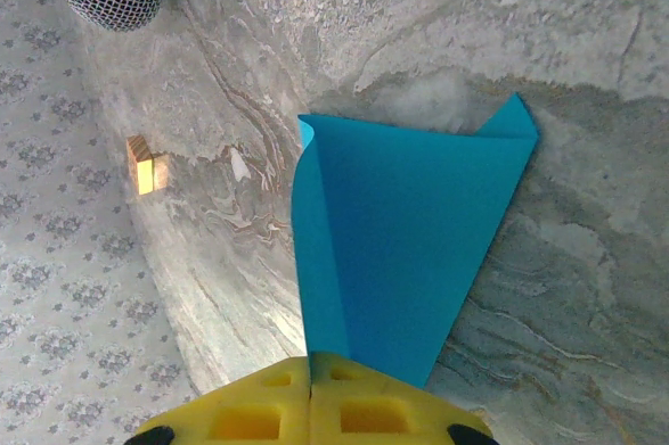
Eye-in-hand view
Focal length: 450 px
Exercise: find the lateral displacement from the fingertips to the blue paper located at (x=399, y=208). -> 22 millimeters to the right
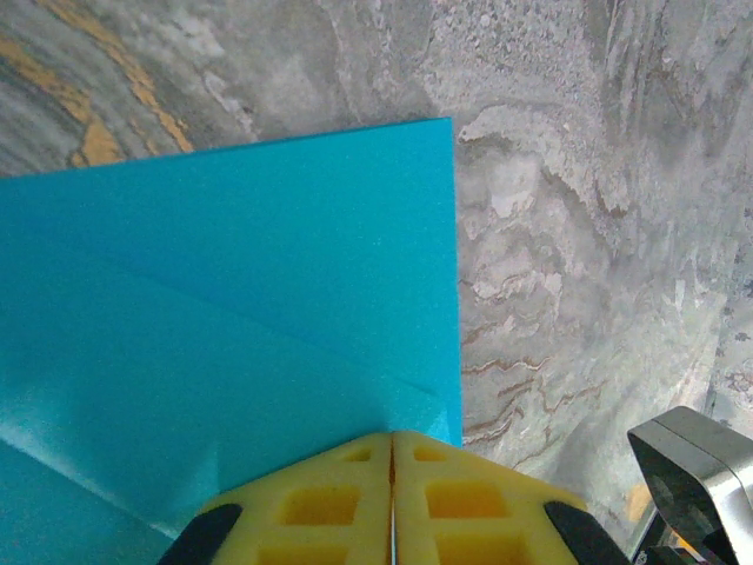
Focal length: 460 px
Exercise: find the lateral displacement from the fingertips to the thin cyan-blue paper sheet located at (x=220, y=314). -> 23 millimeters to the left
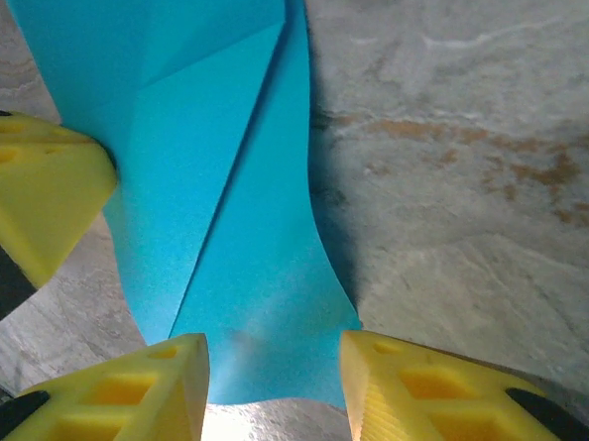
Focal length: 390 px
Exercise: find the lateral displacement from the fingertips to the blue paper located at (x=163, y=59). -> 27 millimeters to the left
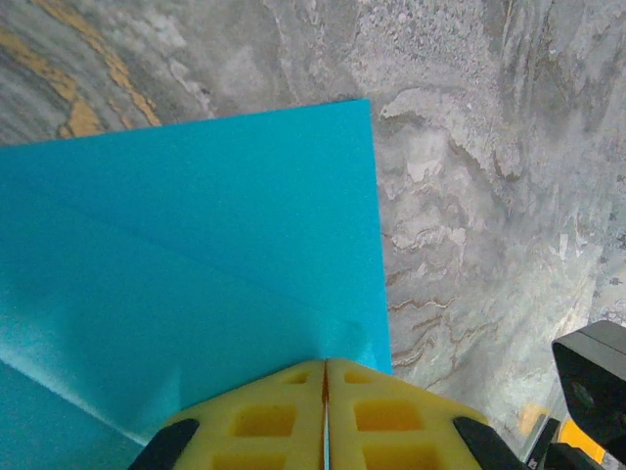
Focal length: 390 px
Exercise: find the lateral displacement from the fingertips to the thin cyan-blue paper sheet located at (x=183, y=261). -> 23 millimeters to the left
